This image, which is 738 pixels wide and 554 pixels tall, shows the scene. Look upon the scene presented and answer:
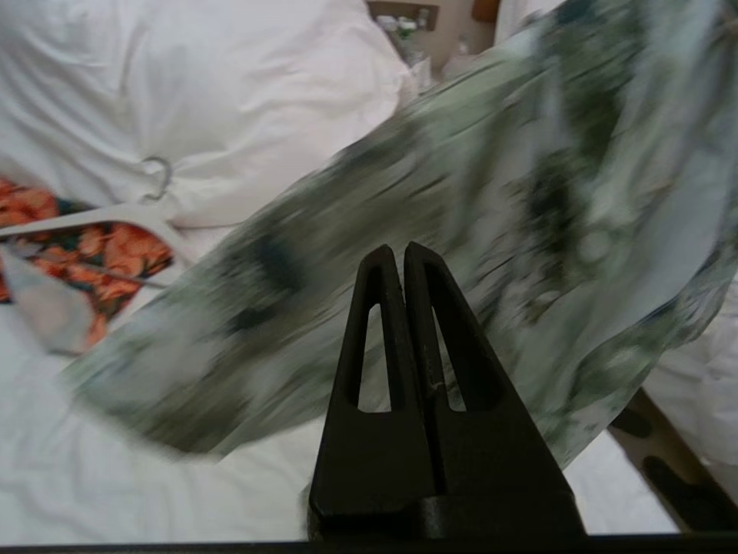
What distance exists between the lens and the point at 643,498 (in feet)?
2.315

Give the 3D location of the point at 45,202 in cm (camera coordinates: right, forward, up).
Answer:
(-59.8, 88.8, 13.7)

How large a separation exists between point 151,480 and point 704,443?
3.546 ft

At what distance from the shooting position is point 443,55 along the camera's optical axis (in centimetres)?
187.3

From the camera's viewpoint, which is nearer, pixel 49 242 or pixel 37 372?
pixel 37 372

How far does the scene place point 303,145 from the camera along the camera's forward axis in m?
1.000

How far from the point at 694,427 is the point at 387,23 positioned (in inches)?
60.01

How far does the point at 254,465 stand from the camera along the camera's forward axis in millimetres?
649

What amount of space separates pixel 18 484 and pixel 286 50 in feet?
2.844

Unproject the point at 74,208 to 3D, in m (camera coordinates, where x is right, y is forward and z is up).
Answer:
(-0.545, 0.891, 0.126)

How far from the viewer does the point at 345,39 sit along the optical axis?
113.7 cm

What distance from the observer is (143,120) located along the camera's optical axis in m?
0.883

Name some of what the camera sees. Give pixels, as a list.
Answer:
- flat white hanger (94, 220)

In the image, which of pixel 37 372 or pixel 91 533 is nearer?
pixel 91 533

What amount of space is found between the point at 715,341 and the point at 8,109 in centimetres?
144.4

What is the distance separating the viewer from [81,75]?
832 mm

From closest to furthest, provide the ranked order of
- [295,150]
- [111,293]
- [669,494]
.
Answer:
[111,293]
[295,150]
[669,494]

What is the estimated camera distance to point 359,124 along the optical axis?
1.110 meters
